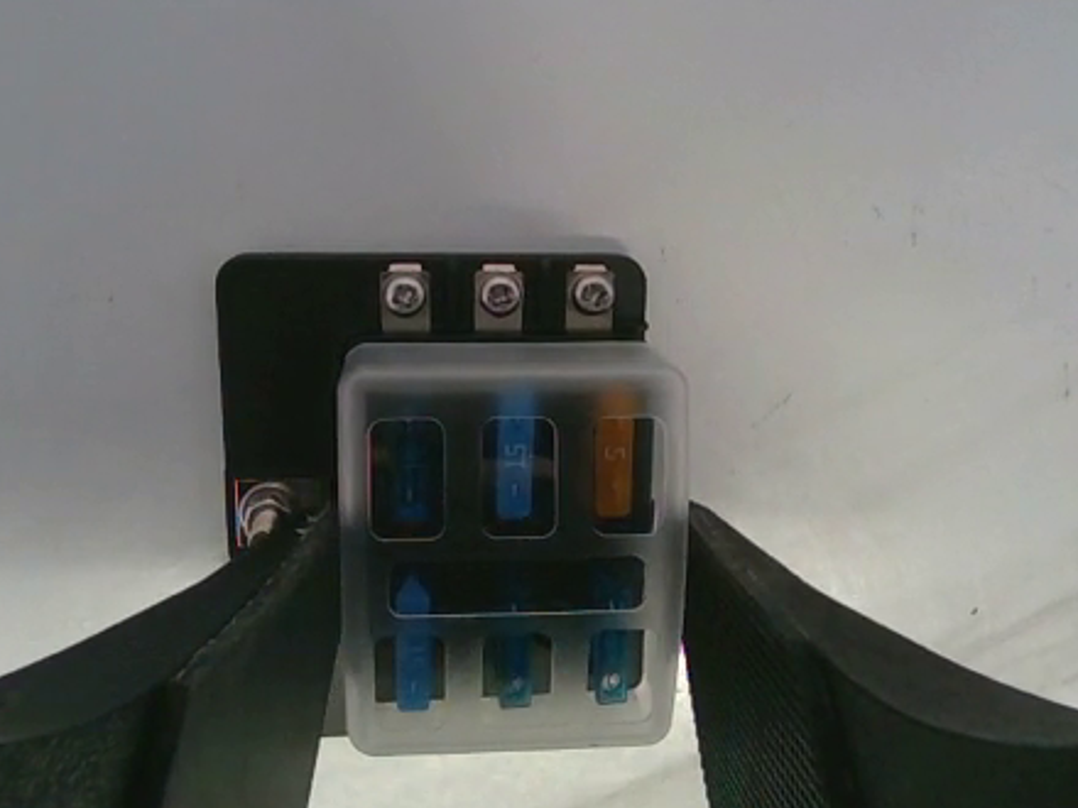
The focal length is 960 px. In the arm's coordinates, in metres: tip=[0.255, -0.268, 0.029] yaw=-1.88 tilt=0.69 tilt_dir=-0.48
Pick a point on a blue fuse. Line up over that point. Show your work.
Blue fuse: pixel (415, 645)
Spot straight below the gripper: (470, 518)
Error right in the picture ≈ -0.008 m
Error up in the picture ≈ -0.016 m
Picture right, in the arm's axes = (cos(yaw), sin(yaw)) = (cos(-1.88), sin(-1.88)) = (-0.304, -0.953)
Picture up, in the arm's axes = (-sin(yaw), cos(yaw)) = (0.953, -0.304)
Move = error right × picture right + error up × picture up = -0.008 × (-0.304, -0.953) + (-0.016) × (0.953, -0.304) = (-0.013, 0.012) m
Goal = tip + move = (0.255, -0.268) + (-0.013, 0.012) = (0.242, -0.256) m
Length of the move = √((-0.013)² + 0.012²) = 0.018 m
Lined up already (within 0.02 m)? 0.018 < 0.02, so yes
